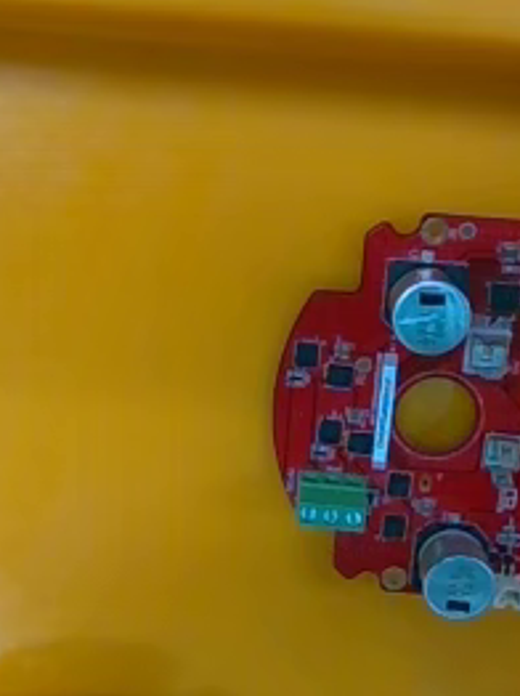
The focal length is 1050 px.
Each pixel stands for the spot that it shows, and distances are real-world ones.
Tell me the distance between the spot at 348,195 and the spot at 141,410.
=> 2.7 inches
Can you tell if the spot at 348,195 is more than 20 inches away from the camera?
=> No
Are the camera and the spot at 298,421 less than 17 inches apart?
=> Yes
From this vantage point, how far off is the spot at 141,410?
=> 9.6 inches
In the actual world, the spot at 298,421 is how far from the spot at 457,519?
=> 1.7 inches
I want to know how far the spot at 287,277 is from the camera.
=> 9.4 inches
